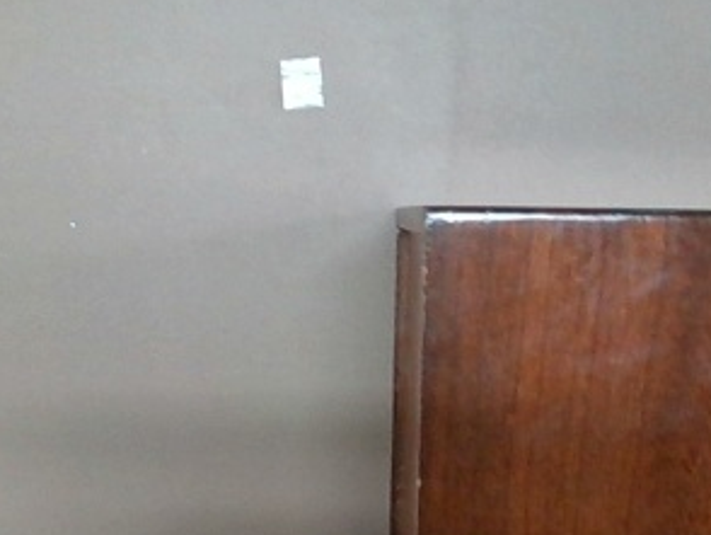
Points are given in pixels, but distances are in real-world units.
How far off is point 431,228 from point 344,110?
8.76 inches

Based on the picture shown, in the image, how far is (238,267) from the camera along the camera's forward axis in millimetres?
586

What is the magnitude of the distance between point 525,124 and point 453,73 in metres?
0.054

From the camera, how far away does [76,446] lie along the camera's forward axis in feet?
1.930

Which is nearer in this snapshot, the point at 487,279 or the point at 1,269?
the point at 487,279

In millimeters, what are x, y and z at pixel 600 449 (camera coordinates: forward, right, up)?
(385, 100, -75)

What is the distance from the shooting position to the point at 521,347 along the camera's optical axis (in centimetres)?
38.1

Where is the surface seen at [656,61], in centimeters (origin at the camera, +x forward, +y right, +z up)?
(58.7, 18.1, 12.3)

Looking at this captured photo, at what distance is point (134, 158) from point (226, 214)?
0.217 ft

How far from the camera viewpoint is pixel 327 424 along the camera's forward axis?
1.940 ft

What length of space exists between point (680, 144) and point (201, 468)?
0.360 meters

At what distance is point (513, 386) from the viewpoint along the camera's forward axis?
0.382 meters

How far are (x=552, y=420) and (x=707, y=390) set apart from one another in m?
0.064

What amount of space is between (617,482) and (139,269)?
32.7 centimetres

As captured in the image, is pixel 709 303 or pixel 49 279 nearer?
pixel 709 303

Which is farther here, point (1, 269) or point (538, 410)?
point (1, 269)

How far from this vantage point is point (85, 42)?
577mm

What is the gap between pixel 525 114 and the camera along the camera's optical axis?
1.924 ft

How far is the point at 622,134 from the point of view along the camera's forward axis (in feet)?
1.931

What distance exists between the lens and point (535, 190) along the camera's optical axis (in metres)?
0.589

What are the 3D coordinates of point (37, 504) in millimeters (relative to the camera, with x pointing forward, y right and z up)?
(589, -207, -154)
